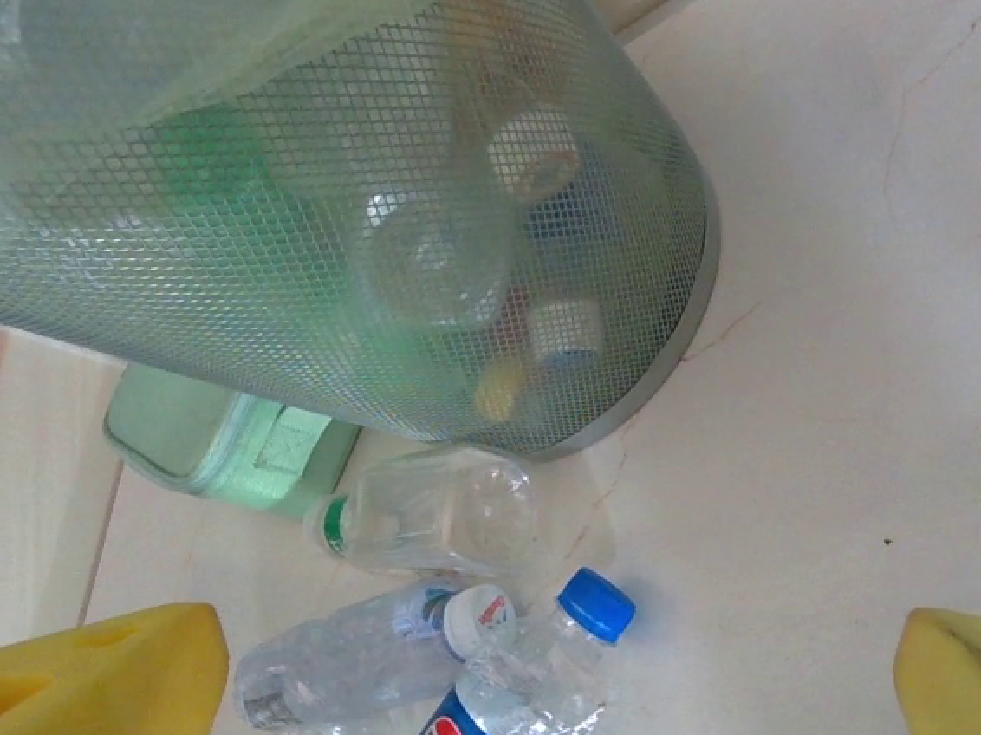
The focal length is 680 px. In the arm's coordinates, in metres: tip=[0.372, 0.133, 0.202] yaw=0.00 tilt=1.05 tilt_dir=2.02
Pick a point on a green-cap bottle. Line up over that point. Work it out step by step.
Green-cap bottle: at (434, 510)
Going straight down, the gripper lands at: (894, 684)
Gap right in the picture ≈ -0.170 m
Gap up in the picture ≈ 0.075 m
Picture right, in the arm's axes = (cos(yaw), sin(yaw)) = (cos(0.00), sin(0.00)) = (1.000, 0.000)
Picture up, in the arm's axes = (-sin(yaw), cos(yaw)) = (0.000, 1.000)
Move = gap right × picture right + gap up × picture up = -0.170 × (1.000, 0.000) + 0.075 × (0.000, 1.000) = (-0.170, 0.075) m
Goal = tip + move = (0.372, 0.133) + (-0.170, 0.075) = (0.202, 0.208) m
Distance to move = √((-0.170)² + 0.075²) = 0.186 m
Already lined up (within 0.02 m)? 0.186 ≥ 0.02, so no
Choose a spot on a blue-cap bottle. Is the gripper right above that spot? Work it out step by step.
Blue-cap bottle: at (512, 728)
Going straight down, the gripper lands at: (894, 684)
Gap right in the picture ≈ -0.128 m
Gap up in the picture ≈ -0.015 m
Picture right, in the arm's axes = (cos(yaw), sin(yaw)) = (cos(0.00), sin(0.00)) = (1.000, 0.000)
Picture up, in the arm's axes = (-sin(yaw), cos(yaw)) = (0.000, 1.000)
Move = gap right × picture right + gap up × picture up = -0.128 × (1.000, 0.000) + (-0.015) × (0.000, 1.000) = (-0.128, -0.015) m
Goal = tip + move = (0.372, 0.133) + (-0.128, -0.015) = (0.244, 0.118) m
Distance to move = √((-0.128)² + (-0.015)²) = 0.129 m
Lined up (within 0.02 m)? 0.129 ≥ 0.02, so no
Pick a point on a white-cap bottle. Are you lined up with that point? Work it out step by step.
White-cap bottle: at (373, 649)
Going straight down, the gripper lands at: (894, 684)
Gap right in the picture ≈ -0.217 m
Gap up in the picture ≈ 0.017 m
Picture right, in the arm's axes = (cos(yaw), sin(yaw)) = (cos(0.00), sin(0.00)) = (1.000, 0.000)
Picture up, in the arm's axes = (-sin(yaw), cos(yaw)) = (0.000, 1.000)
Move = gap right × picture right + gap up × picture up = -0.217 × (1.000, 0.000) + 0.017 × (0.000, 1.000) = (-0.217, 0.017) m
Goal = tip + move = (0.372, 0.133) + (-0.217, 0.017) = (0.155, 0.150) m
Distance to move = √((-0.217)² + 0.017²) = 0.218 m
Lined up (within 0.02 m)? 0.218 ≥ 0.02, so no
